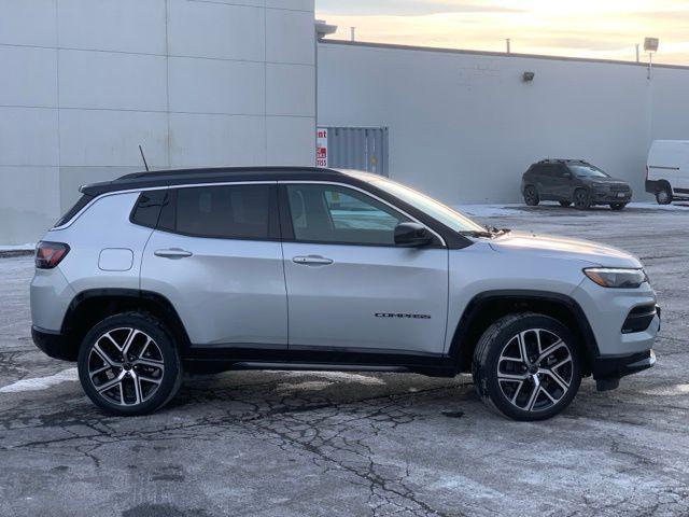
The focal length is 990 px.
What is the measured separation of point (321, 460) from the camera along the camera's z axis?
19.0 ft

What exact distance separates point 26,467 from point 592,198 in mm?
30097

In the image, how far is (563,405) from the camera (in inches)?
261

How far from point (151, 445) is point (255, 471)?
88 centimetres

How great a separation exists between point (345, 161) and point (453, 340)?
27.2m

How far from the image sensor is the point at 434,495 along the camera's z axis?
517cm

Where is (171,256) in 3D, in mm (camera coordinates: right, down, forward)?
(-1181, -11, 6773)

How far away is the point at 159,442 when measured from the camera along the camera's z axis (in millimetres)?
6219

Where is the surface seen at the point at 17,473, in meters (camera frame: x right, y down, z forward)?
(-1.84, 1.21, 5.58)

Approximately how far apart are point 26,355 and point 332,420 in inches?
145

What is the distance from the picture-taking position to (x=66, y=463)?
18.9 feet

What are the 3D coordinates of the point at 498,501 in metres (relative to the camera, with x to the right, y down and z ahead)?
(0.79, 1.25, 5.09)

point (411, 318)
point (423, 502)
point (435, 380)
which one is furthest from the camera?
point (435, 380)

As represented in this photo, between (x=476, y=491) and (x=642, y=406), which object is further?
(x=642, y=406)

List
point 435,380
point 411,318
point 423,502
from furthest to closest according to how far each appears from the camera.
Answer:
point 435,380 > point 411,318 > point 423,502

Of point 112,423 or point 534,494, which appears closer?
point 534,494

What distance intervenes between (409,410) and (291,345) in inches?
37.7

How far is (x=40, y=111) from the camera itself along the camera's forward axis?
2103 centimetres

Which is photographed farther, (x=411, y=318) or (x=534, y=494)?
(x=411, y=318)

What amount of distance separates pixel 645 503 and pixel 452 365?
73.8 inches

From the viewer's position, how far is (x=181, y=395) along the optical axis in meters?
7.48

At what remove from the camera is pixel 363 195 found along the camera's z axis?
22.4 feet

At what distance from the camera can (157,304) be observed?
682 cm
